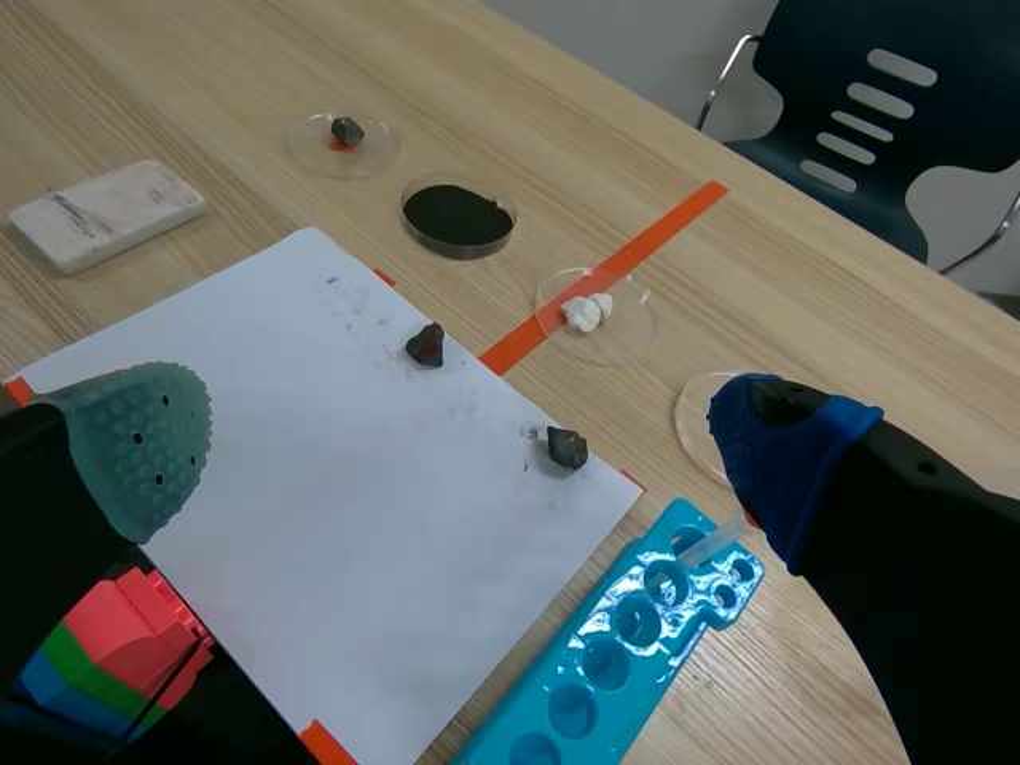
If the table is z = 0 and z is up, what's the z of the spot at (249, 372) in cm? 0.0 cm
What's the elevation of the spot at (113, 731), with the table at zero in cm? 1.9 cm
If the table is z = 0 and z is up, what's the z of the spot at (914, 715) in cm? 24.9 cm
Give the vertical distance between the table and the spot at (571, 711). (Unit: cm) 7.1 cm
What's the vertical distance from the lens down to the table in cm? 32.3 cm
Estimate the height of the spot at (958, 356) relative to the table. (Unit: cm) 0.0 cm
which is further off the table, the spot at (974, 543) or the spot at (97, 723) the spot at (974, 543)
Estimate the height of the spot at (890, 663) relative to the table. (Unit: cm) 24.9 cm
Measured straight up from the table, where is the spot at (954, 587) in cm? 26.3 cm
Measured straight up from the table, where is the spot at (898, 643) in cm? 25.1 cm
